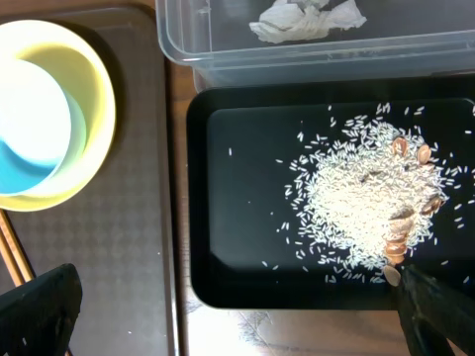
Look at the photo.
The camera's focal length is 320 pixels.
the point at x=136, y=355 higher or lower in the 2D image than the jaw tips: Lower
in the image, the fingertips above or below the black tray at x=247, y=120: Below
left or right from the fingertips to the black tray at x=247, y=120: Right
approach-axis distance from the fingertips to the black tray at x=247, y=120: 23.2 cm
